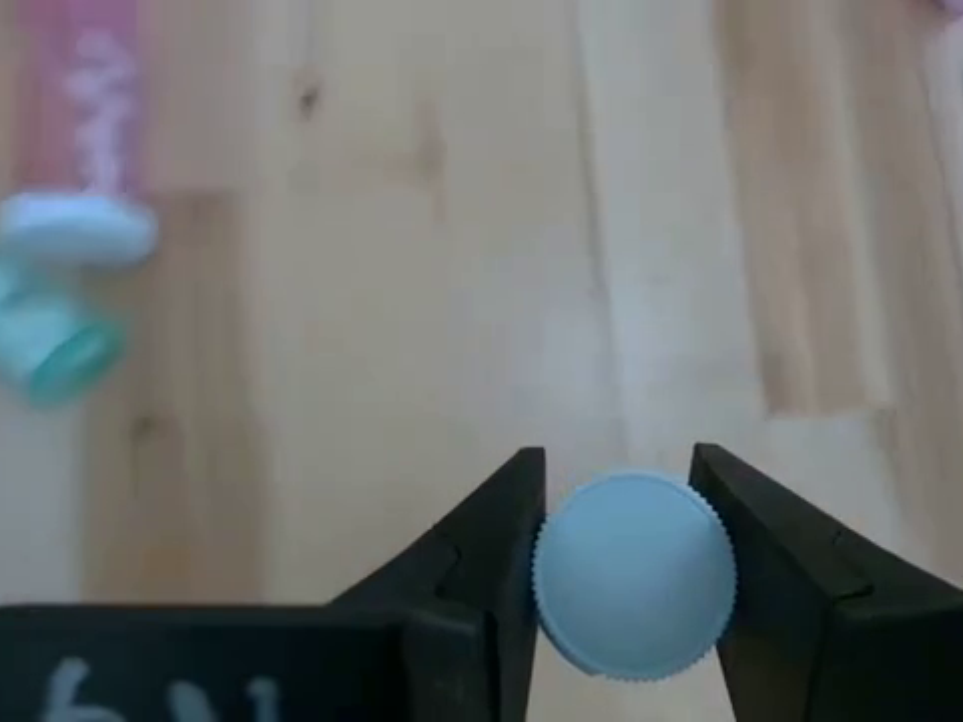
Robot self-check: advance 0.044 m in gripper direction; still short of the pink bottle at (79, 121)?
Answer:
yep
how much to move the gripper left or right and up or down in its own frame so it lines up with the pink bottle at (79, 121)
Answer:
Move the gripper 12.0 cm to the left and 5.6 cm up.
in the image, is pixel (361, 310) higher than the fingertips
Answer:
Yep.
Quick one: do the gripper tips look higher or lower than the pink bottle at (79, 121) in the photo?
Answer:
In the photo, the gripper tips appear lower than the pink bottle at (79, 121).
